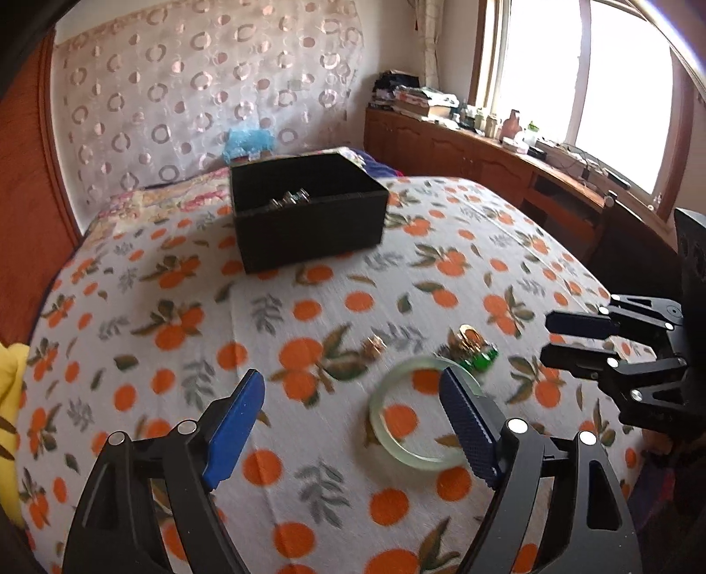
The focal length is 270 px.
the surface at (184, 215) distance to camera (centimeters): 27.9
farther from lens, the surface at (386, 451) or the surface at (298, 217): surface at (298, 217)
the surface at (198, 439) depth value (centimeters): 6.3
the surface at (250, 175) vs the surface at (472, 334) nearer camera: surface at (472, 334)
